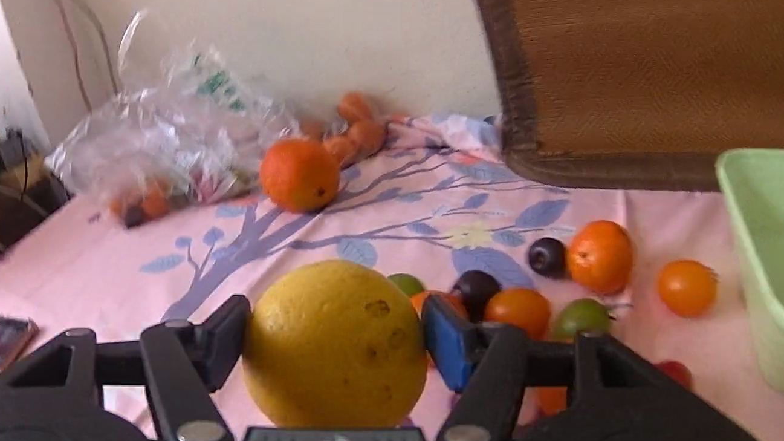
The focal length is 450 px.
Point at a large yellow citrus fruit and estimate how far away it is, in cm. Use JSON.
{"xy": [335, 342], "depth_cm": 11.5}
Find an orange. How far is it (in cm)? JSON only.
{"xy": [601, 249], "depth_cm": 22.0}
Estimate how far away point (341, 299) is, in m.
0.122
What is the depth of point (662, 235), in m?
0.246
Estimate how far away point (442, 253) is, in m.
0.301
